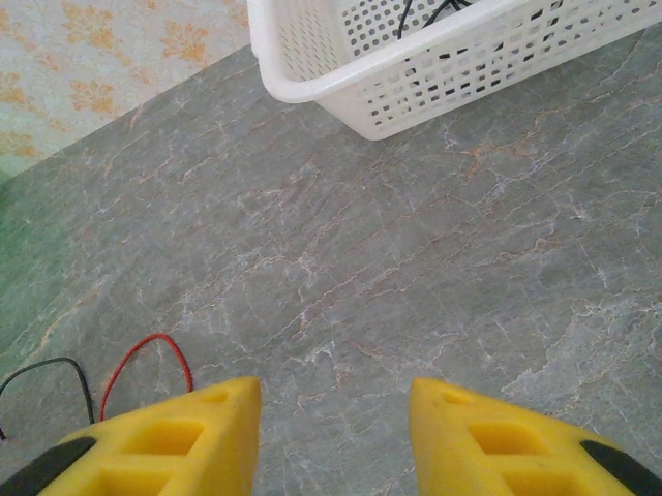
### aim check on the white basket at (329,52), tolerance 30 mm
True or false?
False

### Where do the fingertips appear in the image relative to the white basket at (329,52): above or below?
Below

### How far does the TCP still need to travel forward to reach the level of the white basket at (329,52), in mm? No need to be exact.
313 mm

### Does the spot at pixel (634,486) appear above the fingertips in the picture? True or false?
False

